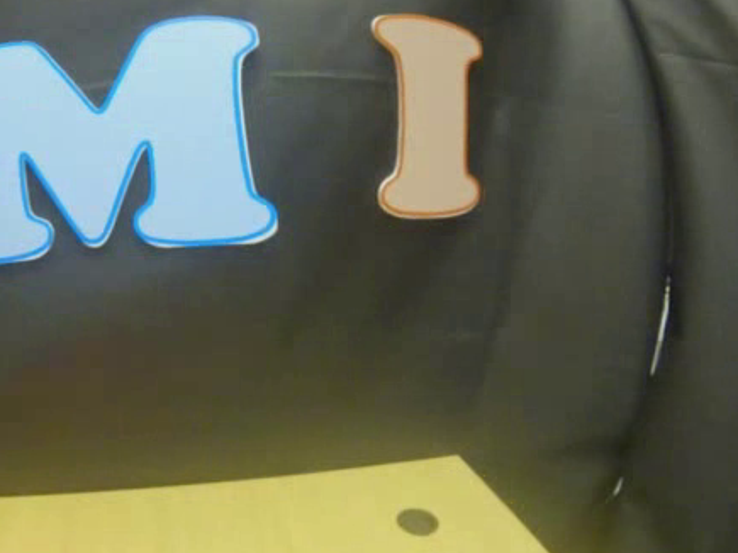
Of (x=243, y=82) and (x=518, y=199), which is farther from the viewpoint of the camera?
(x=518, y=199)

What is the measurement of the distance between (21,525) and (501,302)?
0.818m

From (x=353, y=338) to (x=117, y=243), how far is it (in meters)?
0.361

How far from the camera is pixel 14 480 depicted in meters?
0.608

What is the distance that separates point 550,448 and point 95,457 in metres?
0.745

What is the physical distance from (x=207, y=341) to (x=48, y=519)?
359 mm

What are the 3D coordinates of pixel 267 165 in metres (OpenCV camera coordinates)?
(-0.123, -0.169, 0.708)

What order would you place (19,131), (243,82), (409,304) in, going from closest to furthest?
(19,131) < (243,82) < (409,304)

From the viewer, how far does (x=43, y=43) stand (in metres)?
0.586

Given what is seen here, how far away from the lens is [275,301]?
0.735 metres

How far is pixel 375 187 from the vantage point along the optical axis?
0.772m

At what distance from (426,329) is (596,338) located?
0.994 feet

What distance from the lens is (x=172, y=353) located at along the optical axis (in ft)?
2.257

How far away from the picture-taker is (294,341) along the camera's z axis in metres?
0.754

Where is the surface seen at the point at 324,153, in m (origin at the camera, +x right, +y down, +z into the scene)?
(-0.048, -0.191, 0.737)

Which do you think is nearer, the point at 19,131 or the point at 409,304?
the point at 19,131

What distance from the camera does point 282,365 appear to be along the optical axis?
753mm

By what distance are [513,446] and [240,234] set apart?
0.597 meters

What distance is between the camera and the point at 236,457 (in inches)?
29.34

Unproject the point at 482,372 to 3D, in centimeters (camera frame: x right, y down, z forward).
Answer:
(19.4, 16.6, 89.1)

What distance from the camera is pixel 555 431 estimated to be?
2.845 feet

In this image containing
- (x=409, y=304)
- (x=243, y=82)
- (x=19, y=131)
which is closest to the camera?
(x=19, y=131)
